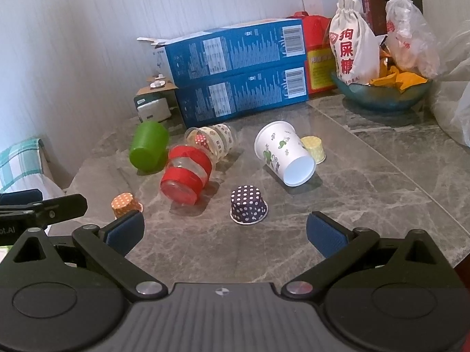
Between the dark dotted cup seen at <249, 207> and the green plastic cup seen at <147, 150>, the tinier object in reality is the dark dotted cup.
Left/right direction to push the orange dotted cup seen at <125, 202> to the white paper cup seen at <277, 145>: right.
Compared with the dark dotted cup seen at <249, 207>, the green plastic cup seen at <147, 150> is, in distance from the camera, farther.
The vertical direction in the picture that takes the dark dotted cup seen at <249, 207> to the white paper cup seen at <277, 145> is up.
